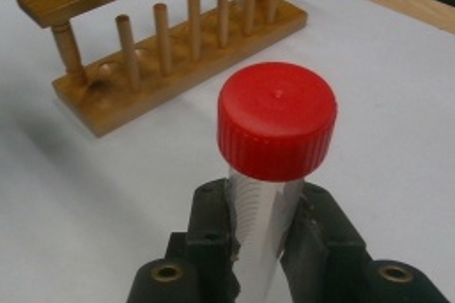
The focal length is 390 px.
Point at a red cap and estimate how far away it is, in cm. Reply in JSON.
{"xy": [277, 100], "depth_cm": 5.6}
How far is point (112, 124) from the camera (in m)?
0.291
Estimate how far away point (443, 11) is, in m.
0.444
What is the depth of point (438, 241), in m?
0.238
